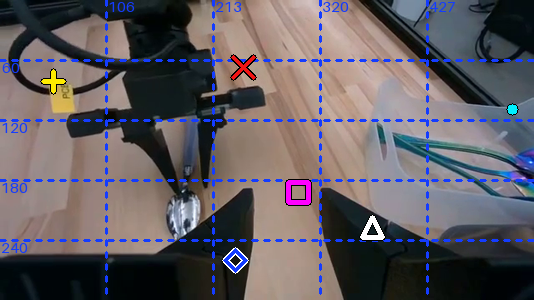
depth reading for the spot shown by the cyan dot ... 29.3 cm
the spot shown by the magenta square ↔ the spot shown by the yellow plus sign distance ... 39.4 cm
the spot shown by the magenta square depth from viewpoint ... 29.8 cm
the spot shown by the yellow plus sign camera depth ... 39.6 cm
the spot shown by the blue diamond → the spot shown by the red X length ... 38.9 cm
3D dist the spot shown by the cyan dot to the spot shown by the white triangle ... 33.5 cm
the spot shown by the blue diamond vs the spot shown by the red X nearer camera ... the spot shown by the blue diamond
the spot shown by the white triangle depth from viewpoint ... 7.2 cm
